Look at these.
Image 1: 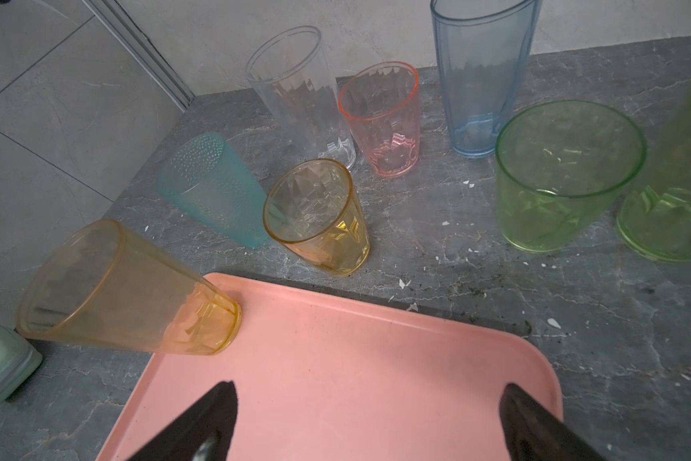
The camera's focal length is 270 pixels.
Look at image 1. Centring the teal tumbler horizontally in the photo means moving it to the right.
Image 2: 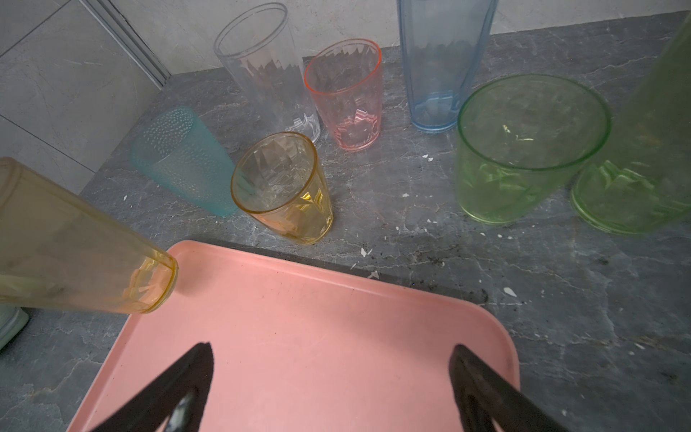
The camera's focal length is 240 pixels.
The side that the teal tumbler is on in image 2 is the left.
